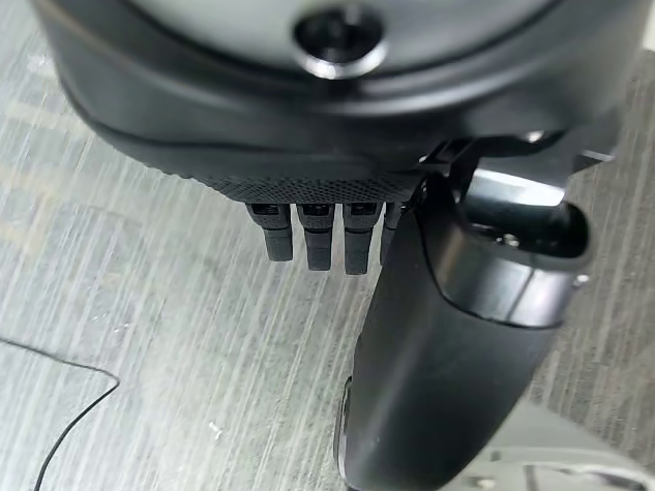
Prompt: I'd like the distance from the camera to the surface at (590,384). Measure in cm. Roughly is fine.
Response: 51 centimeters.

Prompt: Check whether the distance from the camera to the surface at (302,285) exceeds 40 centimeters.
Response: Yes.

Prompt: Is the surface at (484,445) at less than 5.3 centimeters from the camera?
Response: No.

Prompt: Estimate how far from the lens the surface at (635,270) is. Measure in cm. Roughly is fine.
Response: 53 centimeters.

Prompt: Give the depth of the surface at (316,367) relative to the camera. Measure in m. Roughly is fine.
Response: 0.56 meters.

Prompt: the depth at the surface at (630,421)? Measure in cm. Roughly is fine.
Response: 49 centimeters.

